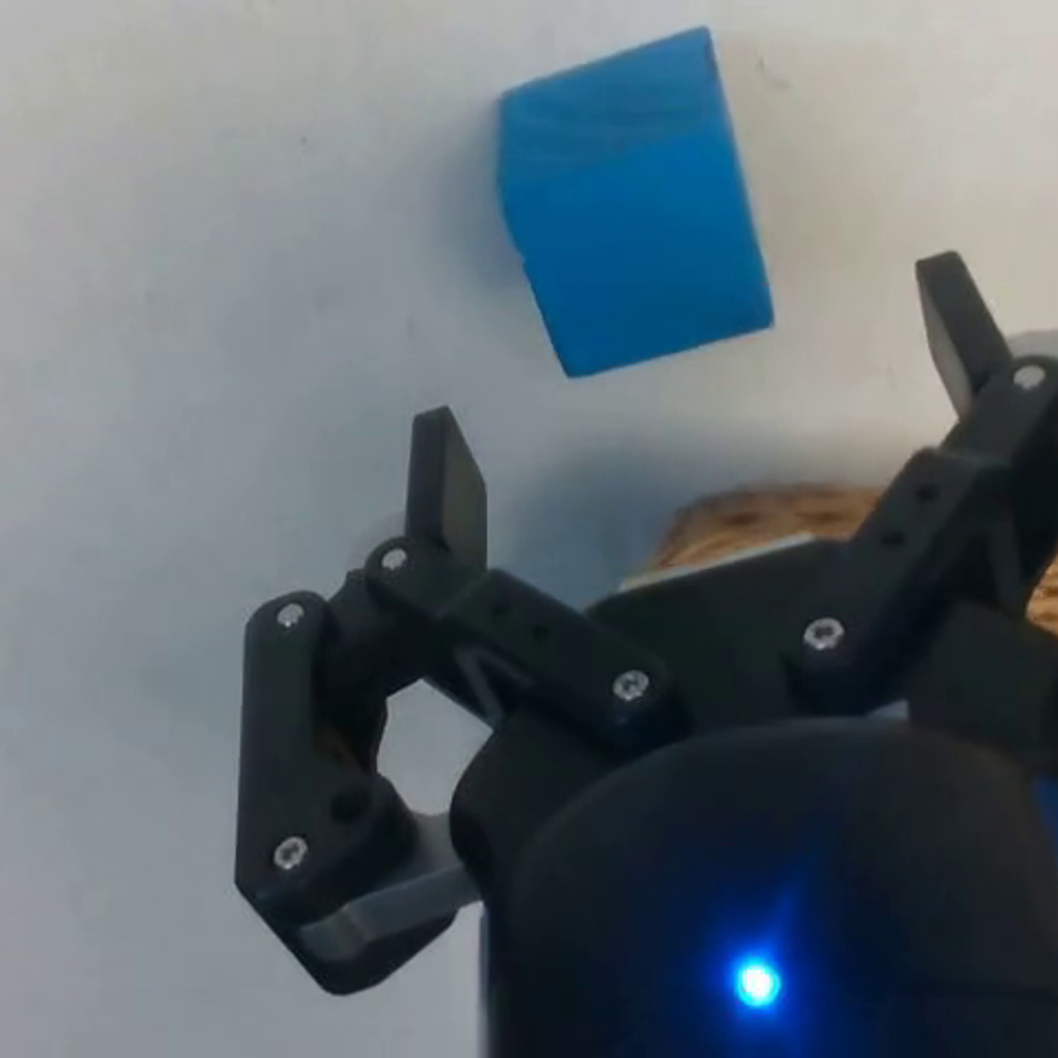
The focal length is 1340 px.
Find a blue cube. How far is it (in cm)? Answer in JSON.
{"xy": [627, 210], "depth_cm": 27.0}
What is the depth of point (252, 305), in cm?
34.5
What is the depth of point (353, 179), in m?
0.32
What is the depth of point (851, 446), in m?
0.37
